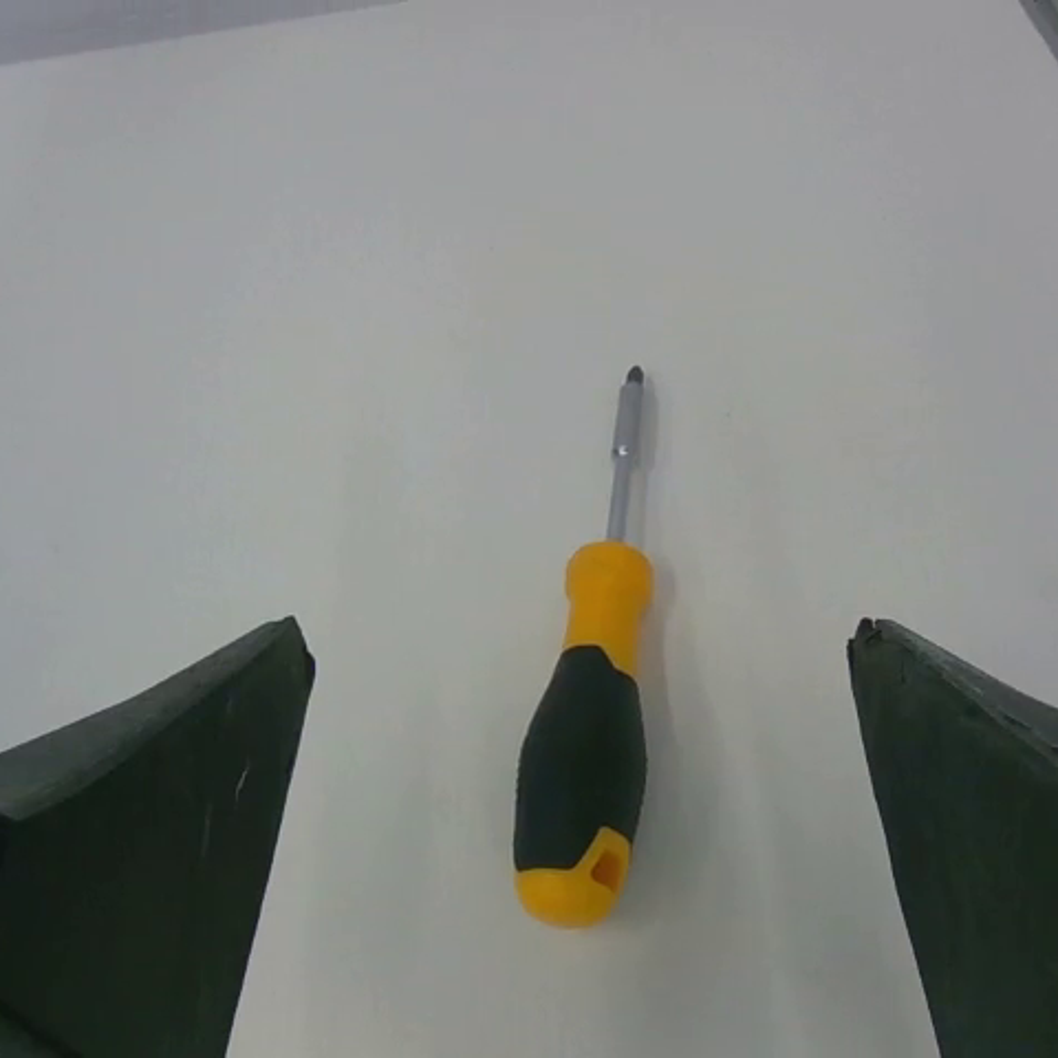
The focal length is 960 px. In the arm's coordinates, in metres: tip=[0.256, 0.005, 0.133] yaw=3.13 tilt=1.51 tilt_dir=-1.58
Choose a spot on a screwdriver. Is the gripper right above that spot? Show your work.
Screwdriver: pixel (583, 748)
Spot straight below the gripper: (637, 852)
Error right in the picture ≈ -0.012 m
Error up in the picture ≈ 0.023 m
Picture right, in the arm's axes = (cos(yaw), sin(yaw)) = (cos(3.13), sin(3.13)) = (-1.000, 0.012)
Picture up, in the arm's axes = (-sin(yaw), cos(yaw)) = (-0.012, -1.000)
Move = error right × picture right + error up × picture up = -0.012 × (-1.000, 0.012) + 0.023 × (-0.012, -1.000) = (0.012, -0.023) m
New position = tip + move = (0.256, 0.005) + (0.012, -0.023) = (0.268, -0.018) m
Distance to move = √(0.012² + (-0.023)²) = 0.026 m
Lined up (within 0.02 m)? 0.026 ≥ 0.02, so no
